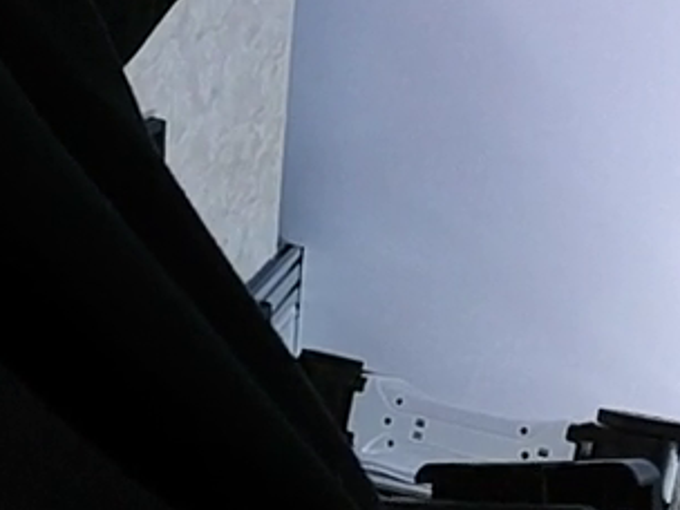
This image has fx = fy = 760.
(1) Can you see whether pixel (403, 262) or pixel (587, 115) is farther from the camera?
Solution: Pixel (403, 262)
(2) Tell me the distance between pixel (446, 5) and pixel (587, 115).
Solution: Around 0.177 m
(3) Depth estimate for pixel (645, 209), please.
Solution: Around 0.752 m
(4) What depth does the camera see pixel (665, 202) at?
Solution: Around 0.743 m
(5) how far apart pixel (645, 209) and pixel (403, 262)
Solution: Around 0.265 m
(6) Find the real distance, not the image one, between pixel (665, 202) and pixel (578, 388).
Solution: Around 0.233 m
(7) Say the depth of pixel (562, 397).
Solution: Around 0.852 m
